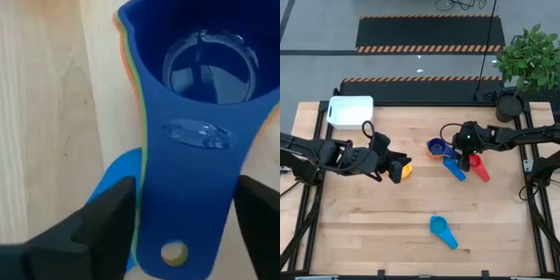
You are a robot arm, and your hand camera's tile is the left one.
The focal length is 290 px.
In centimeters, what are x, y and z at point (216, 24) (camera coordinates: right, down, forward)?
(3.7, -5.6, 13.6)

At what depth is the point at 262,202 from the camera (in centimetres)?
8.0

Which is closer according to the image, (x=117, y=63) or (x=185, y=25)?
(x=185, y=25)

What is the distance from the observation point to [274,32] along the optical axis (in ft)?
0.40

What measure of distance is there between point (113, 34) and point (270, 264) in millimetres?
165

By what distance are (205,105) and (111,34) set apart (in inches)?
4.71

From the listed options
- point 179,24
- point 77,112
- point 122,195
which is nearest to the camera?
point 122,195

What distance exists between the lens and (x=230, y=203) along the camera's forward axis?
9.6 cm

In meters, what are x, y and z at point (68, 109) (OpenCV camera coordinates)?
(-0.044, -0.019, 0.178)

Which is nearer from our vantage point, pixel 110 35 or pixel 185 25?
pixel 185 25

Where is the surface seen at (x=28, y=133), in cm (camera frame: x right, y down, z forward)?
(-6.7, -0.4, 17.7)

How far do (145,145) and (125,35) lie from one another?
0.145 ft

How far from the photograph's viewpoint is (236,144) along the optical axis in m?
0.09

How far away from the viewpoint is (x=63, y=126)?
17.6 centimetres

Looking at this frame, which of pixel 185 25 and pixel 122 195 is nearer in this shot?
pixel 122 195

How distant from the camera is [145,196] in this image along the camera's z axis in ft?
0.33

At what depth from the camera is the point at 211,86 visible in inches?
5.44

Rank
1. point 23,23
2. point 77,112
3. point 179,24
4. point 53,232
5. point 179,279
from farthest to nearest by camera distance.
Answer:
point 23,23, point 77,112, point 179,24, point 179,279, point 53,232

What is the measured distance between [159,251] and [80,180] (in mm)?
75

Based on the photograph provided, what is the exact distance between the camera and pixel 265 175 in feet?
0.50

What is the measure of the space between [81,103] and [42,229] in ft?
0.25

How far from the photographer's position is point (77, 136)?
17.2 cm

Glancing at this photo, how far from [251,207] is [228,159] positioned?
17mm
